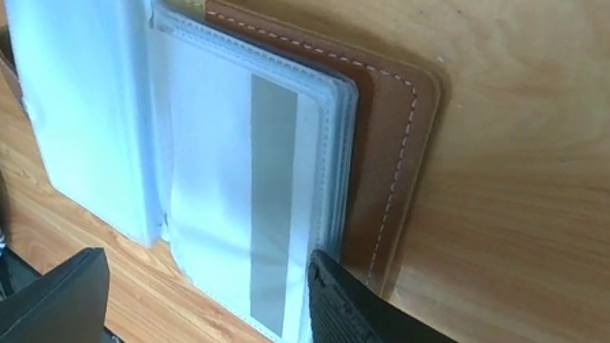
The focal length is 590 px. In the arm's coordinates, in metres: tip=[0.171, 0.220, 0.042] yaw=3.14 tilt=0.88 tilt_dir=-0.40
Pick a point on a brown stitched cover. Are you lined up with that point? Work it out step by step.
Brown stitched cover: pixel (398, 88)
Going straight down, the gripper lands at: (250, 236)
Error right in the image ≈ 0.032 m
Error up in the image ≈ 0.051 m
Image right, in the arm's axes = (cos(yaw), sin(yaw)) = (cos(3.14), sin(3.14)) = (-1.000, 0.002)
Image up, in the arm's axes = (-sin(yaw), cos(yaw)) = (-0.002, -1.000)
Move = error right * image right + error up * image up = 0.032 * (-1.000, 0.002) + 0.051 * (-0.002, -1.000) = (-0.032, -0.051) m
Goal = tip + move = (0.171, 0.220) + (-0.032, -0.051) = (0.139, 0.169) m
Distance to move = sqrt((-0.032)^2 + (-0.051)^2) = 0.060 m
Lined up (within 0.02 m)? 0.060 >= 0.02, so no
